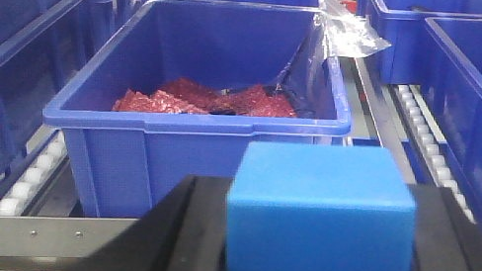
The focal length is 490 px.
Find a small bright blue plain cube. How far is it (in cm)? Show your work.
Position in the image: (319, 246)
Endpoints: (227, 251), (410, 257)
Size in pixels = √((410 - 227)² + (257 - 251)²) = 183 px
True size ≈ 3.3 cm
Depth = focal length · true size / size in pixels = 490 · 3.3 / 183 = 8.8 cm
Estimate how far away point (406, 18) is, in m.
0.993
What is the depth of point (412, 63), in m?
1.050
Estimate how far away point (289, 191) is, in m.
0.087
